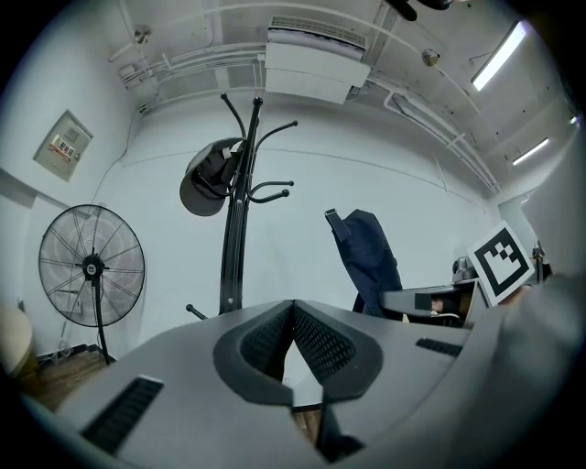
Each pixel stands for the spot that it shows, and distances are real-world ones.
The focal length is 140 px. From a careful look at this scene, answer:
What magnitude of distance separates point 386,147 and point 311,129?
1.070m

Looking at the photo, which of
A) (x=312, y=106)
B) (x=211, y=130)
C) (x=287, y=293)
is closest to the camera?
(x=287, y=293)

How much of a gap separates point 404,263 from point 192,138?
98.70 inches

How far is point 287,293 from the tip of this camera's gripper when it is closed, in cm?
85.9

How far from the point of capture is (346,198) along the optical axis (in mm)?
1159

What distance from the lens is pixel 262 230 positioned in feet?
3.224

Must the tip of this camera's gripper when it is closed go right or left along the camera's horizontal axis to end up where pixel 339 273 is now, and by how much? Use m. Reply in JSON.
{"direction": "right", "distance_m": 0.338}

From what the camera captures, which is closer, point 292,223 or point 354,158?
point 292,223

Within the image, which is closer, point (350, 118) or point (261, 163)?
point (261, 163)

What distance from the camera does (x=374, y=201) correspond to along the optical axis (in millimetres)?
1199

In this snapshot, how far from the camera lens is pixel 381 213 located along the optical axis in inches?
46.19

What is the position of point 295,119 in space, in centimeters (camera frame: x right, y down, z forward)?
(3.4, -135.7, 138.4)

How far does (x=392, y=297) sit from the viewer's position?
132mm

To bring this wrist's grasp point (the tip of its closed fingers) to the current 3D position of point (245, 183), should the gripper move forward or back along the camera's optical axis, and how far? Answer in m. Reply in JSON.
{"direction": "forward", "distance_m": 0.262}

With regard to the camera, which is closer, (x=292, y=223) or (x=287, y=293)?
(x=287, y=293)

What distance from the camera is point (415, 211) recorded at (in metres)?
1.263

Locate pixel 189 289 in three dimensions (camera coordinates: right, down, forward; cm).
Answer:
(-73.0, 40.4, 80.6)

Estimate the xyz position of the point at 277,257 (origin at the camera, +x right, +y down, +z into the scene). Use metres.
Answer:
(-0.101, 0.173, 0.944)

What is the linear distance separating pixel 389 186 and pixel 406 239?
59.7cm

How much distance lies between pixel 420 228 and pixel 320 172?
1.265 metres

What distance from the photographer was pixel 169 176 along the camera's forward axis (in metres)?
1.010

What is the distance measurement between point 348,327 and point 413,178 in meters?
2.205

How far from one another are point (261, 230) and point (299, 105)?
1805mm

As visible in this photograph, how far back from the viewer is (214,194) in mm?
333

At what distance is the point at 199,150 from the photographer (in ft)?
3.656

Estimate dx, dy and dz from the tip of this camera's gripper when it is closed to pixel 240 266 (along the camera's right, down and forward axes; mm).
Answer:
(-137, 29, 217)

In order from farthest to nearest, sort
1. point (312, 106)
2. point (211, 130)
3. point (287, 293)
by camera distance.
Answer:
point (312, 106) > point (211, 130) > point (287, 293)
